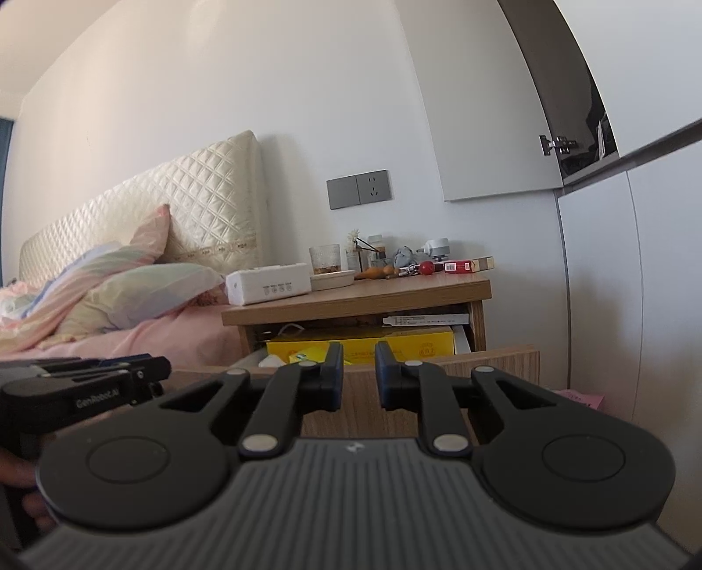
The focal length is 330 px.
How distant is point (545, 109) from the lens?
738 mm

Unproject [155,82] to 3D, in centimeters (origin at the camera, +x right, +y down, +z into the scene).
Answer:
(-85.3, -80.8, 101.9)

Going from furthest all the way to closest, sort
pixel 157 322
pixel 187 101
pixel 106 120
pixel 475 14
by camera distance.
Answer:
pixel 106 120
pixel 187 101
pixel 475 14
pixel 157 322

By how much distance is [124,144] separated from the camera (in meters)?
1.06

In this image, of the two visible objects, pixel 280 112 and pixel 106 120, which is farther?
pixel 106 120

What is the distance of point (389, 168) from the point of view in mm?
873

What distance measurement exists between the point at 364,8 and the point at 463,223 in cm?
80.5

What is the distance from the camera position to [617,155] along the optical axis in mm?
447

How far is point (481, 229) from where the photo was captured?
834 mm

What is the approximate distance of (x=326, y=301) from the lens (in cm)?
44.5

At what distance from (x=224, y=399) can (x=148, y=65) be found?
1633 mm

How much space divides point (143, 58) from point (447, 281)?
1.63m

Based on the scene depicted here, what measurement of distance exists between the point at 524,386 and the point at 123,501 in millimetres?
93

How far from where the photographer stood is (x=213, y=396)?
0.08 m

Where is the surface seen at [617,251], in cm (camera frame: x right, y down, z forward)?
(52.9, -4.0, 50.2)

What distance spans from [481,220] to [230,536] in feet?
2.93

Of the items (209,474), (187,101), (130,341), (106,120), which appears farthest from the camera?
(106,120)

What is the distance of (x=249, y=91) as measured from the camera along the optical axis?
939 mm

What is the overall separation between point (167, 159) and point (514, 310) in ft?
4.16

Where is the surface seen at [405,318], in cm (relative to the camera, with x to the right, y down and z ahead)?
(7.4, 7.1, 48.3)

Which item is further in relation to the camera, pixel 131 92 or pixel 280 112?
pixel 131 92

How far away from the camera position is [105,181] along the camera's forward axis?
3.580 ft

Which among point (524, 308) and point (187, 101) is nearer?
point (524, 308)
